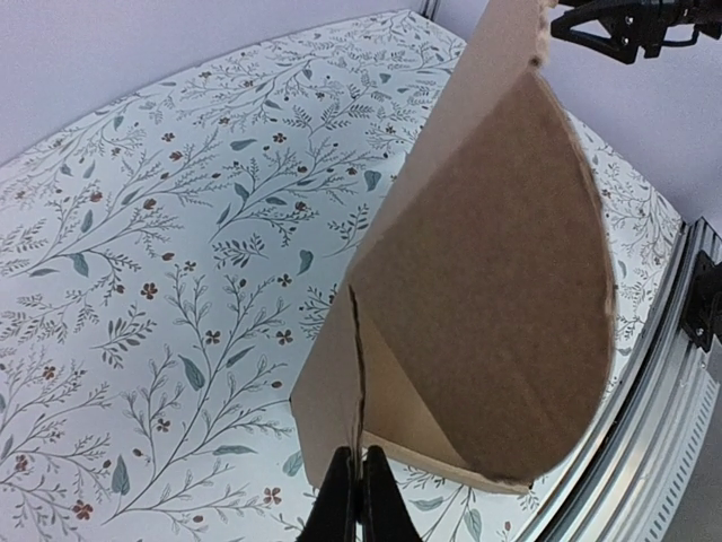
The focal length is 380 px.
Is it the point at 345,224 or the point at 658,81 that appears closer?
the point at 345,224

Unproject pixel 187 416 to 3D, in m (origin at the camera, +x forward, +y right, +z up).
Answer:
(0.273, -0.136, -0.121)

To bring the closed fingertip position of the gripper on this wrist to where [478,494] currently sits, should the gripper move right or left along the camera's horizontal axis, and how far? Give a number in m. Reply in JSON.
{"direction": "right", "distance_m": 0.101}

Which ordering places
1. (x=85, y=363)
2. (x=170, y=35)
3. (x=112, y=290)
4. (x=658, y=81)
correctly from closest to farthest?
1. (x=85, y=363)
2. (x=112, y=290)
3. (x=170, y=35)
4. (x=658, y=81)

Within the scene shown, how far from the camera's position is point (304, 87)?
19.79 inches

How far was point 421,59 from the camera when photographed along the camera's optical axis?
0.595 m

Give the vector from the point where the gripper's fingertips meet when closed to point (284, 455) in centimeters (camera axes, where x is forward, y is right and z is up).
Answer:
(17.8, -5.7, -9.5)

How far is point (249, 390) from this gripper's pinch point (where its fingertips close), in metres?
0.224

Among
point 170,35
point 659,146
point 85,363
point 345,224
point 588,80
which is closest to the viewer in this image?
point 85,363

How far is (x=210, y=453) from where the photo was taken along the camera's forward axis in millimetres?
262

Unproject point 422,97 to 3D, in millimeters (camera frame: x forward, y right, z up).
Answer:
(530, 97, 249)

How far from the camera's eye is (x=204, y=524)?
0.759 ft

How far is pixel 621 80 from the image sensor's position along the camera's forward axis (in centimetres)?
53.1

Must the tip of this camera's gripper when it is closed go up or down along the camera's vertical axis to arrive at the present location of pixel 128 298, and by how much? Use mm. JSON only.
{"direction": "up", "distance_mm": 22}

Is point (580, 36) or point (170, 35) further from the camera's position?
point (170, 35)

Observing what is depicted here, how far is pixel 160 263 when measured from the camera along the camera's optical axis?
33.7cm

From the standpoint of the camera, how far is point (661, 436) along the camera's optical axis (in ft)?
1.010

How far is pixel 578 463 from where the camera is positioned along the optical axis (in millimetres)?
293

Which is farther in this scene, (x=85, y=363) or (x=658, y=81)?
(x=658, y=81)

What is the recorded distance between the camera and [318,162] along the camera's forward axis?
0.429 m

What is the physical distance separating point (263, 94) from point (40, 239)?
1.126 ft

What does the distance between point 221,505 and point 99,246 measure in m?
0.275

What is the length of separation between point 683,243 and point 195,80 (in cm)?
81.4

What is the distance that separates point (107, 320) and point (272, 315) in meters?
0.157

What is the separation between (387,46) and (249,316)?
530mm

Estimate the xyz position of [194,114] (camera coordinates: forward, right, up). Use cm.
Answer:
(44.8, -21.3, 19.7)

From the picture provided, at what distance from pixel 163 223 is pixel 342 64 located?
373 millimetres
